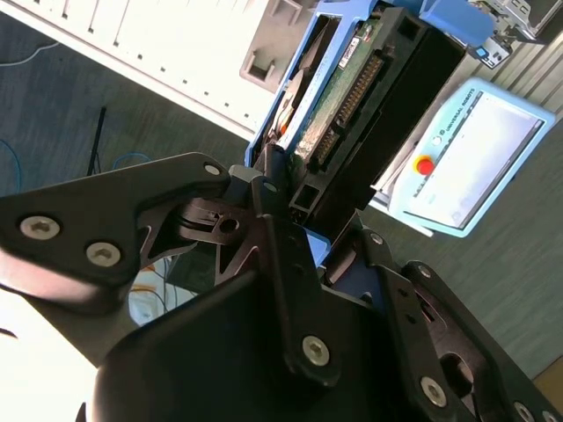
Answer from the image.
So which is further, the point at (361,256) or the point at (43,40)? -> The point at (43,40).
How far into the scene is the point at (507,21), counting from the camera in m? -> 0.466m.
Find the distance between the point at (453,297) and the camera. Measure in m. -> 0.118m.
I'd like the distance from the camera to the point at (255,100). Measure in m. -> 0.623m.
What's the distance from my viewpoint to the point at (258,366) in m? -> 0.066m.
